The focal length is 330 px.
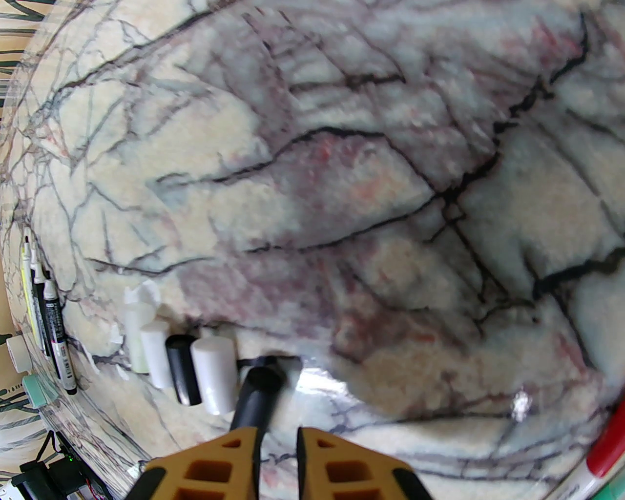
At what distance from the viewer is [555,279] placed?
6.4 centimetres

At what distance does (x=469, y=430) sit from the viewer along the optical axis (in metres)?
0.08

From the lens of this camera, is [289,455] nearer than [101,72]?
Yes

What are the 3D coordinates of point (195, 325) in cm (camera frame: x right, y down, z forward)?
(-3.8, 3.2, 14.0)

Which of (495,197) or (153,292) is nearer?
(495,197)

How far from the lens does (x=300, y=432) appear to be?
0.08m

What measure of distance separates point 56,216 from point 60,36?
20.2 centimetres

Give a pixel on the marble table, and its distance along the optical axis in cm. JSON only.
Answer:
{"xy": [390, 194], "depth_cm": 8.8}

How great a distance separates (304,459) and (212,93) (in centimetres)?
12.7

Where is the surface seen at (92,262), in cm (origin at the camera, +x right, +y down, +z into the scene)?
(-12.5, 0.7, 19.1)

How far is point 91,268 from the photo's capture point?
192 millimetres

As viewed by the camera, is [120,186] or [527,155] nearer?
[527,155]

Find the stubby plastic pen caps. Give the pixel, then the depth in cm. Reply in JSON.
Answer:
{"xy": [184, 369], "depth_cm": 13.1}

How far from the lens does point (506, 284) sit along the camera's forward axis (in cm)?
7.3

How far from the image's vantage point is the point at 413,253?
87mm

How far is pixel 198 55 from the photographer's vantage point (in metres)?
0.12

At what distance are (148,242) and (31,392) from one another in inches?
21.65

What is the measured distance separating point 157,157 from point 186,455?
12.3 cm

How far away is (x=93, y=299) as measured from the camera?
0.20m
